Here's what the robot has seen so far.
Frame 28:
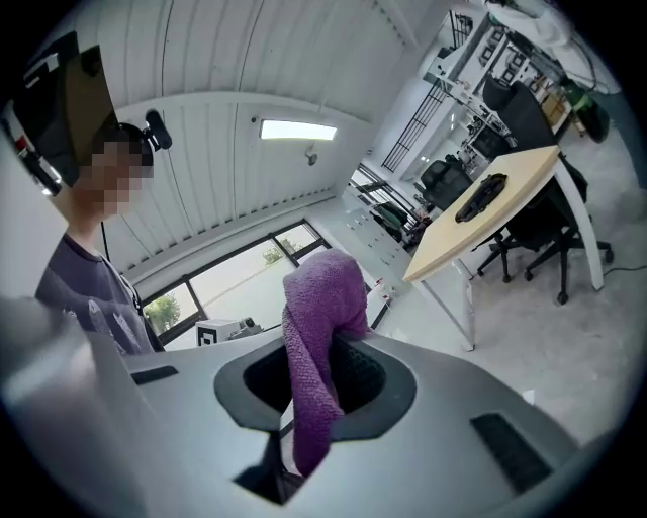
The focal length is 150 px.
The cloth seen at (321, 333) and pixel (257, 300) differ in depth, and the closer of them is the cloth seen at (321, 333).
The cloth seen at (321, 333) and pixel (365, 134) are 4.03 m apart.
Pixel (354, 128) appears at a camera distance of 2.51 m.
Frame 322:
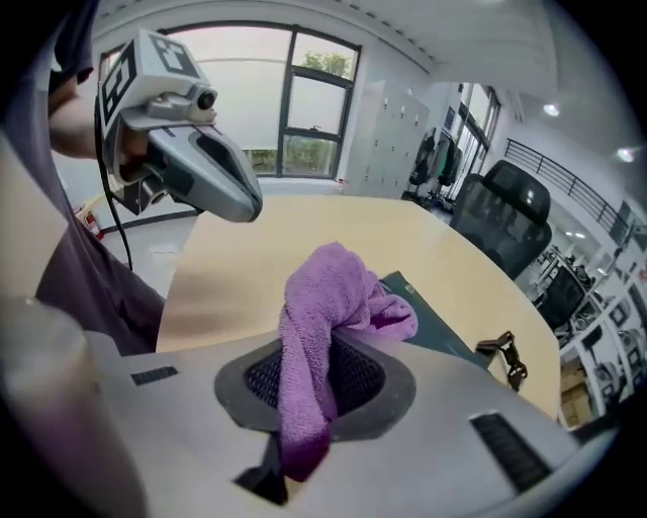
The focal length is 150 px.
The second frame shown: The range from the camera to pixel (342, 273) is 0.11 m.
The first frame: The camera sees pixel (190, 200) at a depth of 1.58 m.
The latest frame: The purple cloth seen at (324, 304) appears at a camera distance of 0.09 m.
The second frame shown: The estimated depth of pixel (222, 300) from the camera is 0.20 m.
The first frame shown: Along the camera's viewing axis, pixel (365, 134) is 2.85 m out.
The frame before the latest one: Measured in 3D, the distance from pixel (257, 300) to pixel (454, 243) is 2.55 m.
